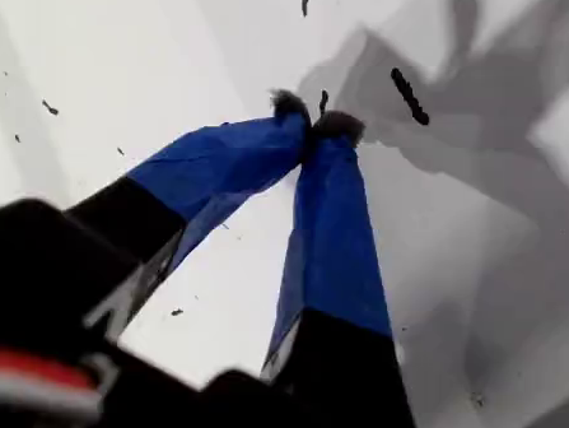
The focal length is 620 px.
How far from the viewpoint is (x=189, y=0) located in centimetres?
21.4

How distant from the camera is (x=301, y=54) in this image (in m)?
0.19

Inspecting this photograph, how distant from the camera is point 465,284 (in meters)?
0.18

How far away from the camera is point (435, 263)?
18.0 cm

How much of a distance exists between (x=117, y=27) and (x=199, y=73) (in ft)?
0.15

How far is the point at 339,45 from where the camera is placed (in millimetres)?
181

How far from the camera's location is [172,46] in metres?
0.23

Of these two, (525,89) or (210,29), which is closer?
(525,89)

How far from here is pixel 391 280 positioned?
0.19 m

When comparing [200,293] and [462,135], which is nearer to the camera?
[462,135]

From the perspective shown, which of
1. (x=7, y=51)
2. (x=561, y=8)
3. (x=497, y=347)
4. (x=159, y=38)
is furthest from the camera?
(x=7, y=51)

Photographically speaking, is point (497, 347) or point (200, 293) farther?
point (200, 293)

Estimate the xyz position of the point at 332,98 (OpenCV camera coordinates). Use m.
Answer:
(0.015, -0.035, 0.187)

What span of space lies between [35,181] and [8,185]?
0.03 m

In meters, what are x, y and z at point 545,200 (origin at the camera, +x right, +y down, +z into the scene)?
(0.066, -0.003, 0.155)

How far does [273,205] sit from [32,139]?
152 mm

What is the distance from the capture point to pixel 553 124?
0.487 feet

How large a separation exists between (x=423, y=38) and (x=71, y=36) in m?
0.16

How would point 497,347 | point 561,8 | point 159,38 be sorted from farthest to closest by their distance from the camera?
point 159,38
point 497,347
point 561,8

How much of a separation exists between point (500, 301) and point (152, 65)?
0.15m

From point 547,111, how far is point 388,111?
0.04 meters

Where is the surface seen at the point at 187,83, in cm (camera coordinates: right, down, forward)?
(-3.5, -4.7, 22.6)

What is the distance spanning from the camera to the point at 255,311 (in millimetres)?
236
